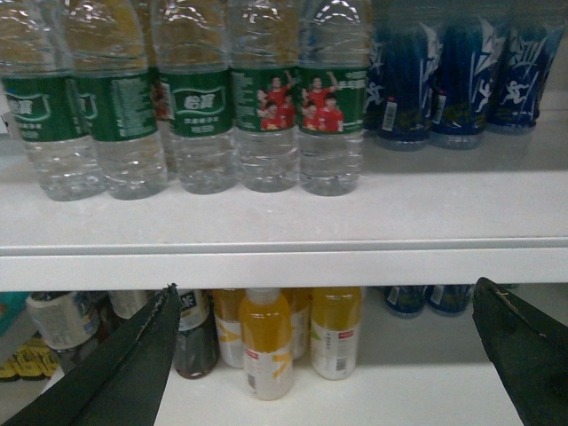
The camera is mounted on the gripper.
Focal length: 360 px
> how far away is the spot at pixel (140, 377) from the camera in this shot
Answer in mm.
77 mm
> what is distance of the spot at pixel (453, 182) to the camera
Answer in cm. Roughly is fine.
38 cm
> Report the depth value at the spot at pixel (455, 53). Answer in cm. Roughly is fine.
42 cm
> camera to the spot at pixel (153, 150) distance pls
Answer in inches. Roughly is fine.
13 in
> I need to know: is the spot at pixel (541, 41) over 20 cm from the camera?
yes
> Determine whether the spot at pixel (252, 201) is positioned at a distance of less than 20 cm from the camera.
no
